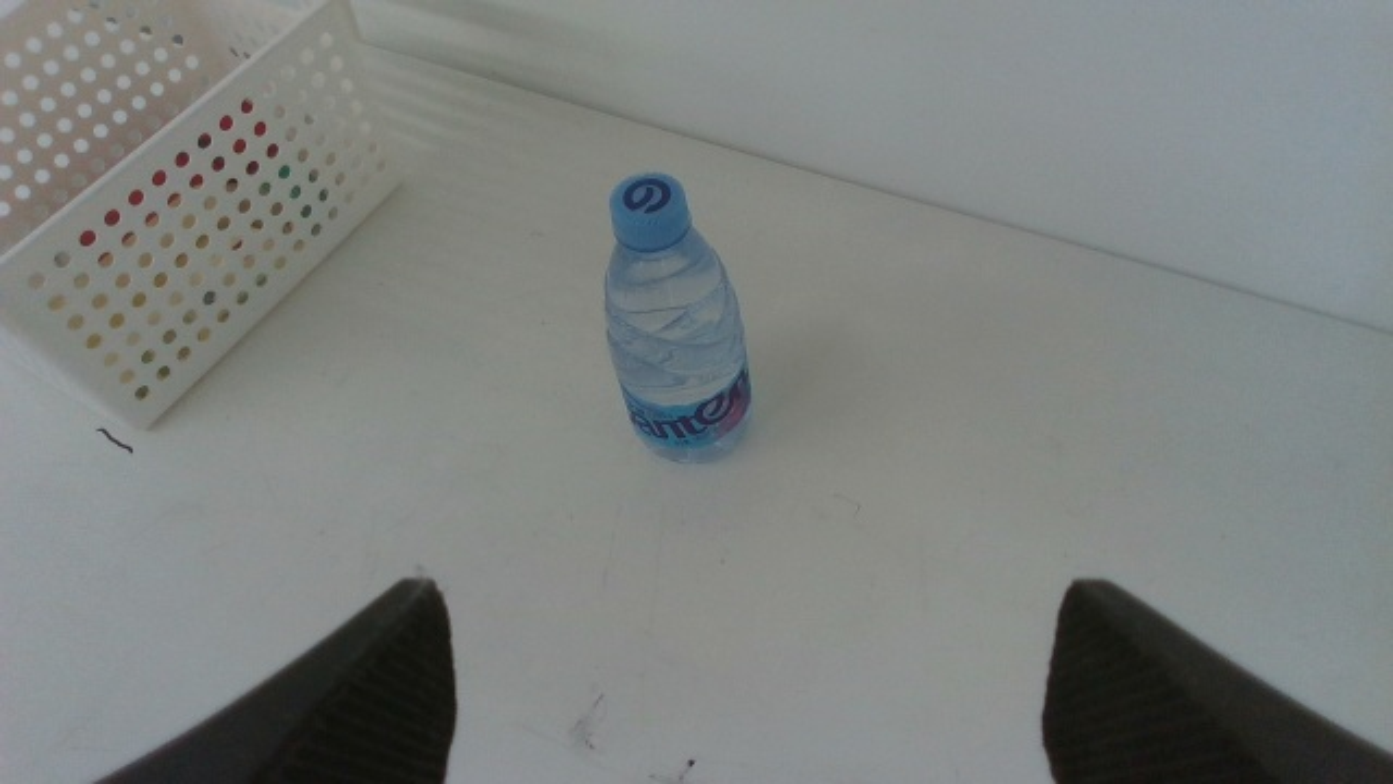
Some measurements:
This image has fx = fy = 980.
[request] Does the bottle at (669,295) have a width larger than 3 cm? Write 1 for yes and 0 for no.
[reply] 1
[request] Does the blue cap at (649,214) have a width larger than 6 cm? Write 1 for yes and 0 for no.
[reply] 0
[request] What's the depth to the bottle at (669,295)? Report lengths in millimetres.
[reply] ~423 mm
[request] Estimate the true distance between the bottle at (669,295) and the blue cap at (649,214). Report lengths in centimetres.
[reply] ~4.3 cm
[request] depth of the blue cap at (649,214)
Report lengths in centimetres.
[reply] ~39.1 cm
